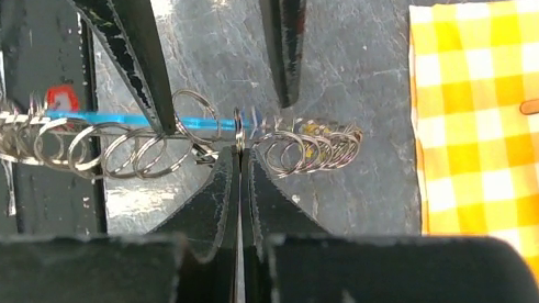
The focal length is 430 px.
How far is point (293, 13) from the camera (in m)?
0.099
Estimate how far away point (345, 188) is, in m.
0.348
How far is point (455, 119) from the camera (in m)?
0.349
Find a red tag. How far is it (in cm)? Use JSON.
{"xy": [63, 98], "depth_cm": 33.2}
